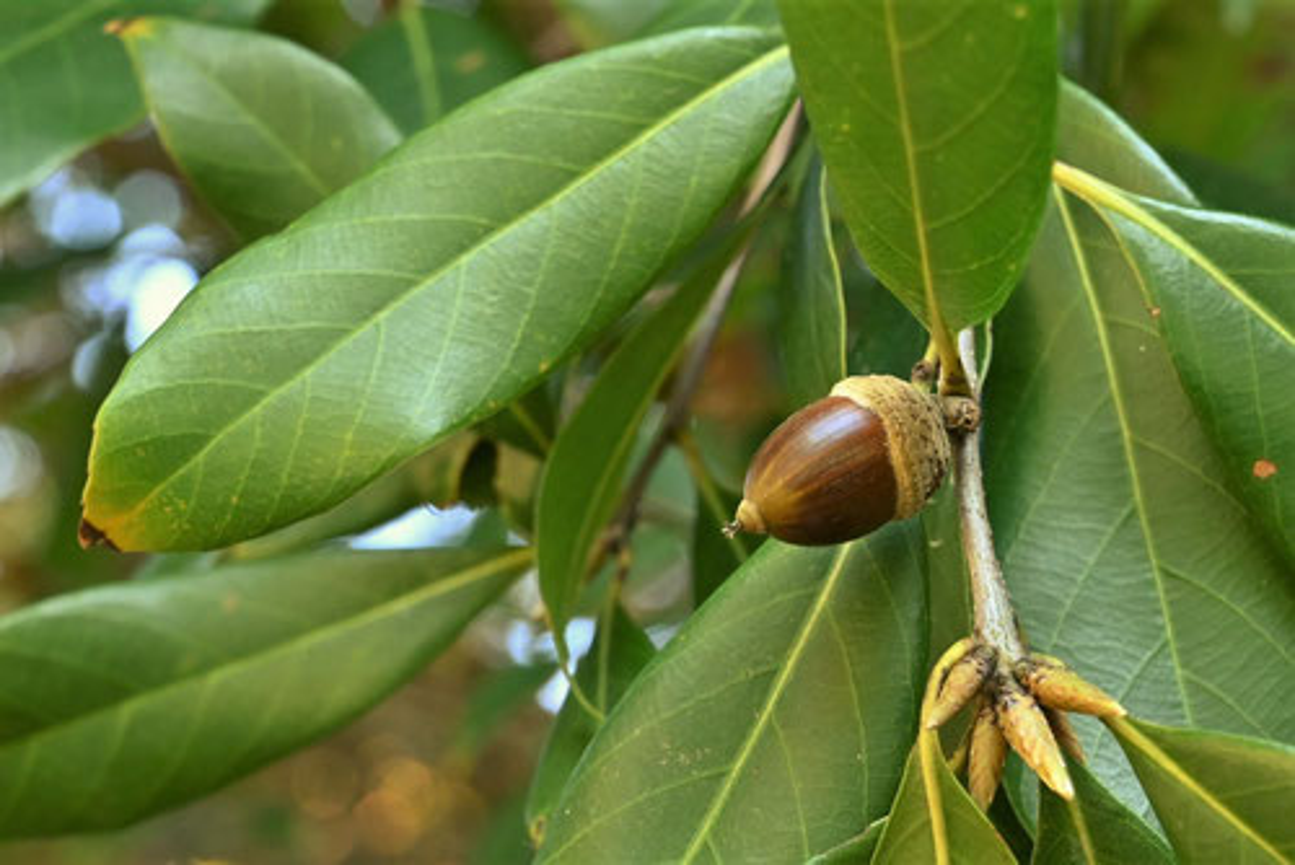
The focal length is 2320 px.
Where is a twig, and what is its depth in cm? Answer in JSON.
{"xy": [703, 337], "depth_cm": 29.1}
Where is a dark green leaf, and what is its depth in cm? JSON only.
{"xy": [428, 288], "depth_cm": 21.0}
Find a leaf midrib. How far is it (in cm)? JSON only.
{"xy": [459, 260], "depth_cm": 21.2}
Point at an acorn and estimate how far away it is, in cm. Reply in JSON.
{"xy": [848, 464], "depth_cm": 18.8}
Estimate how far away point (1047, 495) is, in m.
0.219
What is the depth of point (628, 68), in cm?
22.1
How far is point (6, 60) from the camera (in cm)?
29.1
